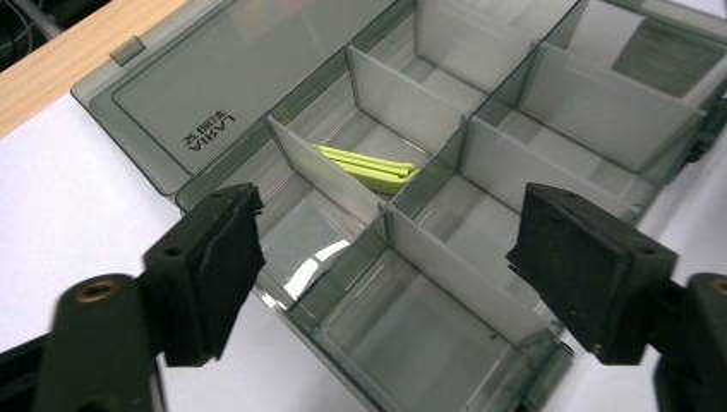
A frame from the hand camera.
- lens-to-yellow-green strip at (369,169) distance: 6.5 in
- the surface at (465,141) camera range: 6.0 in
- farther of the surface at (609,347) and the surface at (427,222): The surface at (427,222)
